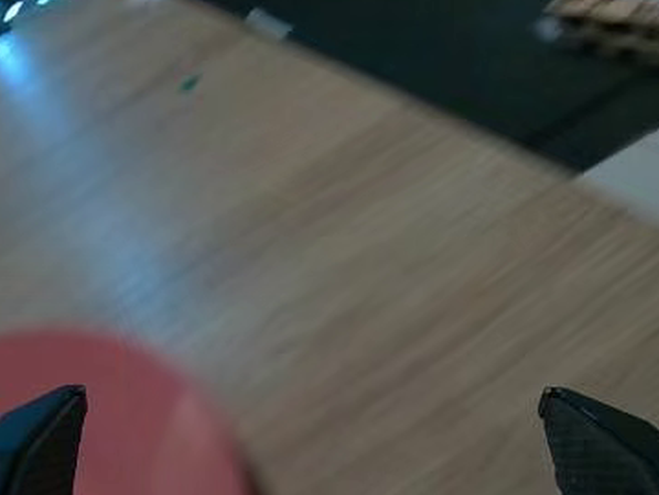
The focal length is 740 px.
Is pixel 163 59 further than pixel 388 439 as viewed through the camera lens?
Yes

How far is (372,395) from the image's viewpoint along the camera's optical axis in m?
0.179

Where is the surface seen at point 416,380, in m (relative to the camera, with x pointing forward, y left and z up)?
(0.178, -0.020, -0.031)

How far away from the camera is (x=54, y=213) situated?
331mm

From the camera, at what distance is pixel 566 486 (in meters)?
0.105

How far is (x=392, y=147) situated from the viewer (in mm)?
251

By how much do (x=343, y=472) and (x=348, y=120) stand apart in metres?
0.148

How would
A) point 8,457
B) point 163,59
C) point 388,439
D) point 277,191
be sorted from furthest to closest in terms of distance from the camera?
1. point 163,59
2. point 277,191
3. point 388,439
4. point 8,457

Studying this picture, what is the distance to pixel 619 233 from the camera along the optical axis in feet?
0.607

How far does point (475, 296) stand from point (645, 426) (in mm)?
97

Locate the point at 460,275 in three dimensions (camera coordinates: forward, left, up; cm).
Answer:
(19.4, -3.3, -0.7)

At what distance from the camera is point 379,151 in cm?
25.2

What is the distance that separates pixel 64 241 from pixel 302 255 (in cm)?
13.4

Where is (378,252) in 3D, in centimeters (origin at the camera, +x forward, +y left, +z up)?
(21.3, -1.3, -0.2)

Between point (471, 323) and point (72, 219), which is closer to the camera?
point (471, 323)

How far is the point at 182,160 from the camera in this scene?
0.311m

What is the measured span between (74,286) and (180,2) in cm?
29.2

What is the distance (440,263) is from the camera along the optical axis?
20.1 centimetres

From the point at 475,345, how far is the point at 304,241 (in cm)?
7.2

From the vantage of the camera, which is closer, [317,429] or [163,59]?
[317,429]

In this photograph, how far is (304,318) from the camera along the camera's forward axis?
8.12 inches

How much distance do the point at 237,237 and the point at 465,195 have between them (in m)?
0.076

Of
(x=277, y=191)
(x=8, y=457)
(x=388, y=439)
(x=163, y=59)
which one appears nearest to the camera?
(x=8, y=457)
